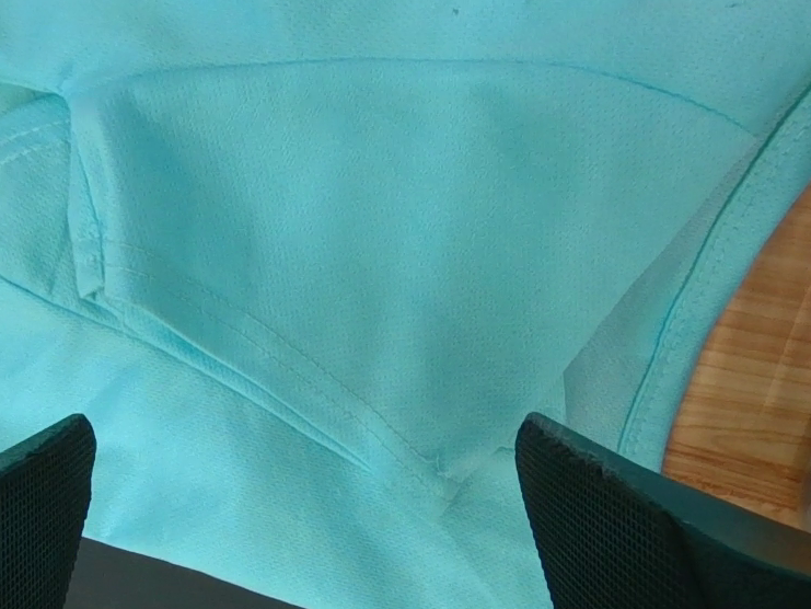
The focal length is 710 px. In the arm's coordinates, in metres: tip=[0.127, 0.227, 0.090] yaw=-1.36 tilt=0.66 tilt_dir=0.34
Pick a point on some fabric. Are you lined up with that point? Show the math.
Fabric: at (300, 210)
Spot straight below the gripper: (339, 342)
Error right in the picture ~ -0.012 m
Error up in the picture ~ 0.043 m
Picture right, in the arm's axes = (cos(yaw), sin(yaw)) = (cos(-1.36), sin(-1.36)) = (0.209, -0.978)
Picture up, in the arm's axes = (-sin(yaw), cos(yaw)) = (0.978, 0.209)
Move = error right * picture right + error up * picture up = -0.012 * (0.209, -0.978) + 0.043 * (0.978, 0.209) = (0.040, 0.021) m
Goal = tip + move = (0.127, 0.227) + (0.040, 0.021) = (0.167, 0.248) m
Length of the move = sqrt(0.040**2 + 0.021**2) = 0.045 m
Lined up (within 0.02 m)? 0.045 >= 0.02, so no
